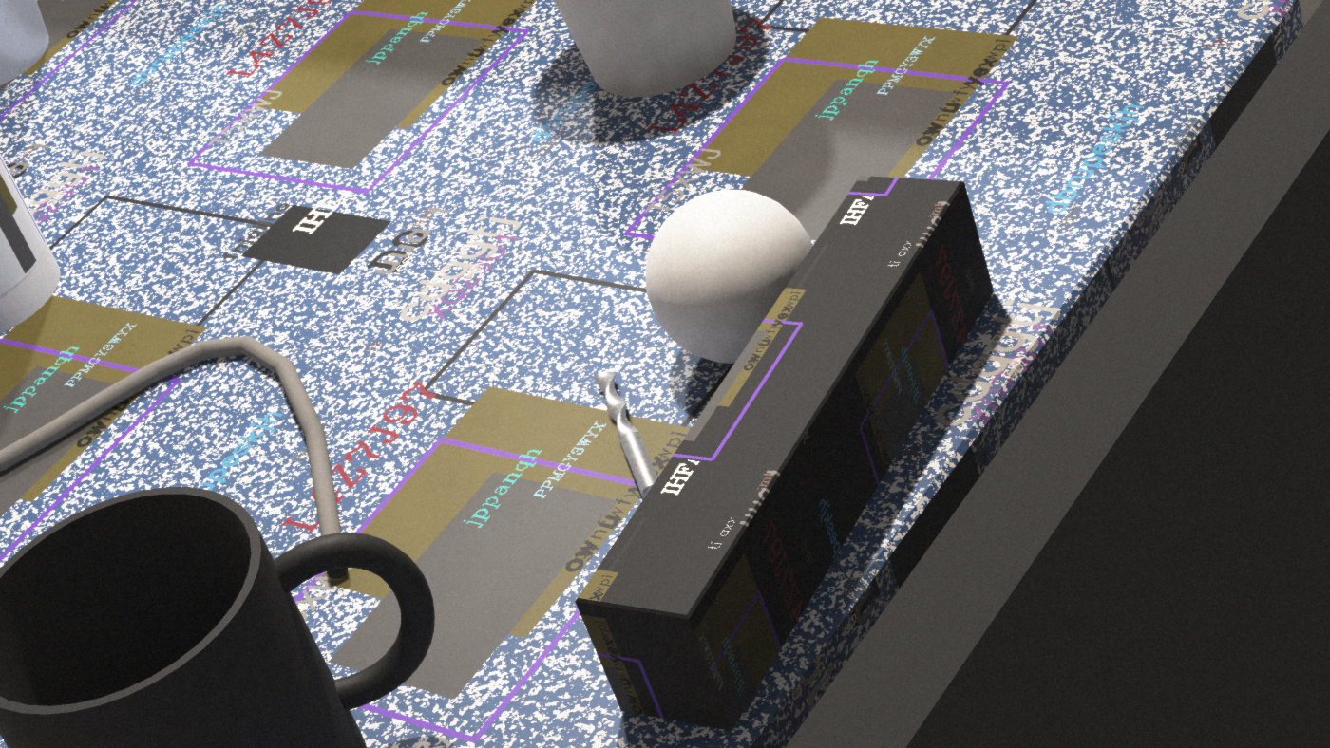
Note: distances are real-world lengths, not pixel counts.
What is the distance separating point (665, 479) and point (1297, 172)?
297 millimetres

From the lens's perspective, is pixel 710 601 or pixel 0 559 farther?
pixel 0 559

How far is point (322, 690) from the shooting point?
2.593 feet

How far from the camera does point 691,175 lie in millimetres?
1013

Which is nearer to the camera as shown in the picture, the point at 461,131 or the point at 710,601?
the point at 710,601

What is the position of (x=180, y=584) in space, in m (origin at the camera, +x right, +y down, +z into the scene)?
(-0.144, 0.063, 0.824)

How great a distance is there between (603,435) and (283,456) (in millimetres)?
119

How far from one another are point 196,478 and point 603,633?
0.229 meters

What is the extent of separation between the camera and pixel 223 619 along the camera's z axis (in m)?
0.748

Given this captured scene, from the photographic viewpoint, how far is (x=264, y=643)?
76.0 centimetres

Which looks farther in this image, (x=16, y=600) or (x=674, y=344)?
(x=674, y=344)

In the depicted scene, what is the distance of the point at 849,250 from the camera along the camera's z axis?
867mm

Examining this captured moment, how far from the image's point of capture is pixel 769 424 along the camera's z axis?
811 mm

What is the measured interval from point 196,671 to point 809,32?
1.406 feet

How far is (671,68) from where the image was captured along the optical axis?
1.056 metres

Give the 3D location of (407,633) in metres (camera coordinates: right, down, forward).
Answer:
(-0.075, 0.075, 0.802)

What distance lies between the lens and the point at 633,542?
30.99 inches
